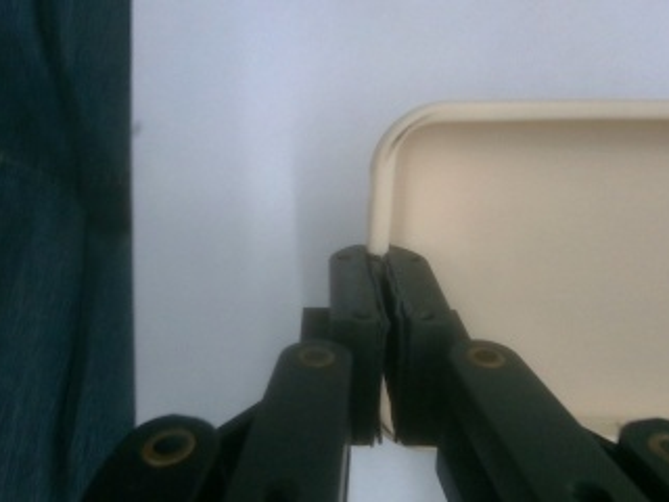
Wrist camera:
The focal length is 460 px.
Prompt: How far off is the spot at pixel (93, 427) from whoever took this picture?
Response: 18.9 centimeters.

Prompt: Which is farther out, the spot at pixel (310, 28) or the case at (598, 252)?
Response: The spot at pixel (310, 28).

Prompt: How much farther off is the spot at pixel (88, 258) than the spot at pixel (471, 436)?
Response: 15.7 centimeters.

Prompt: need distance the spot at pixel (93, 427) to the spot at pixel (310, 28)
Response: 18.1 centimeters.

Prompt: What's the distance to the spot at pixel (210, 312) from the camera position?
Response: 15.1 centimeters.

